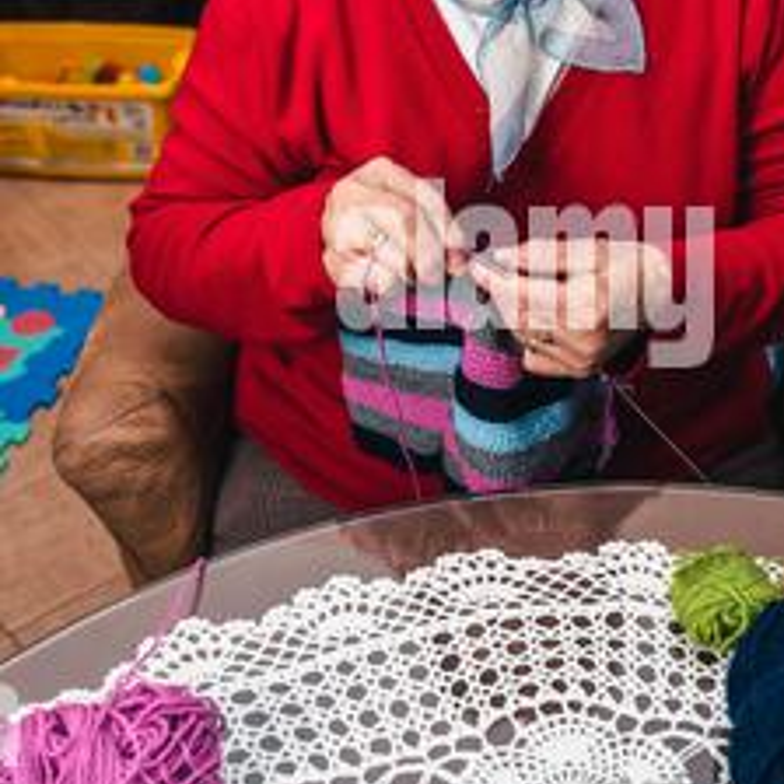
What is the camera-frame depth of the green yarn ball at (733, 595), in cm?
104.3
